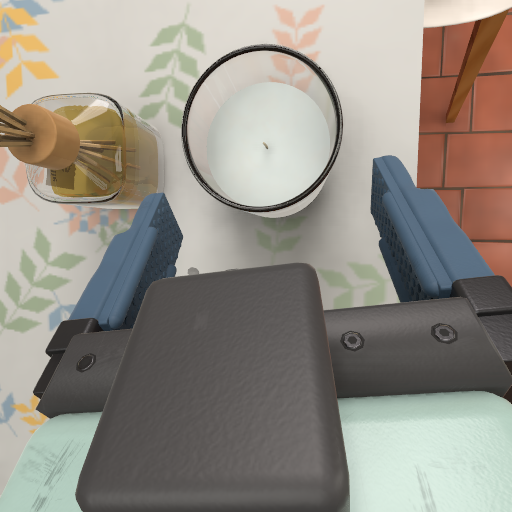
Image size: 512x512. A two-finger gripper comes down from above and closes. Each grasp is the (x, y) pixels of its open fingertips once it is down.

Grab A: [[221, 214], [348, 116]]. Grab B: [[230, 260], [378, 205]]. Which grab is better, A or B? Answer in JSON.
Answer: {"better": "A", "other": "slips"}

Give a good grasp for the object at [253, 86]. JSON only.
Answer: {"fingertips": [[211, 185], [334, 125]]}

